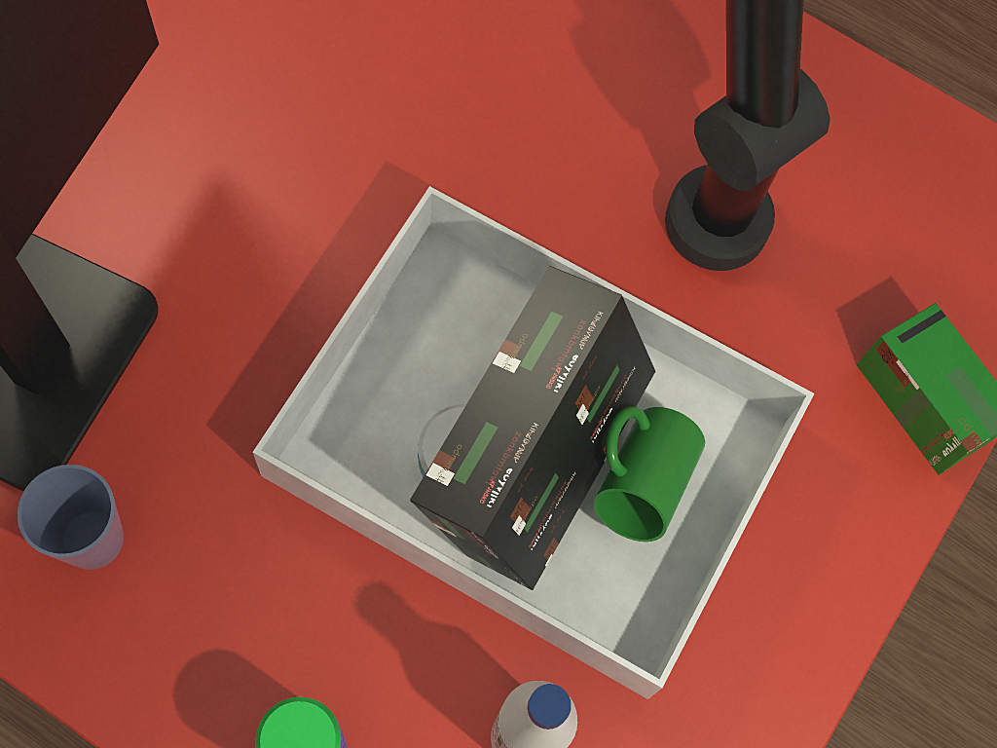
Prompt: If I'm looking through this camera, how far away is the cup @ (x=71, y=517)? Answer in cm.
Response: That's 125 centimetres.

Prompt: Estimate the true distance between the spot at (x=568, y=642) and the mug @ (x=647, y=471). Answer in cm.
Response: Roughly 16 centimetres in a straight line.

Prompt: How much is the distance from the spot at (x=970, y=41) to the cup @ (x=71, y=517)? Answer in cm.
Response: That's roughly 183 centimetres.

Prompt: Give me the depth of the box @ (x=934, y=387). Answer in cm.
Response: 127 centimetres.

